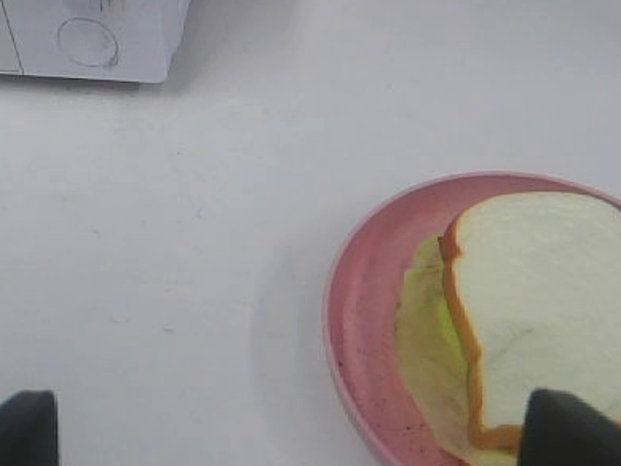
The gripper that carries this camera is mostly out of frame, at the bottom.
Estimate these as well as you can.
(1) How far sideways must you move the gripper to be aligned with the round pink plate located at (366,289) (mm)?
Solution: Right by 46 millimetres
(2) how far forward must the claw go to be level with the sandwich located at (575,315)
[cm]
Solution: 22 centimetres
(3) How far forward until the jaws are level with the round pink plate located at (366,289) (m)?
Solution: 0.28 metres
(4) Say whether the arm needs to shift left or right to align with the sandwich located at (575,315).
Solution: Right
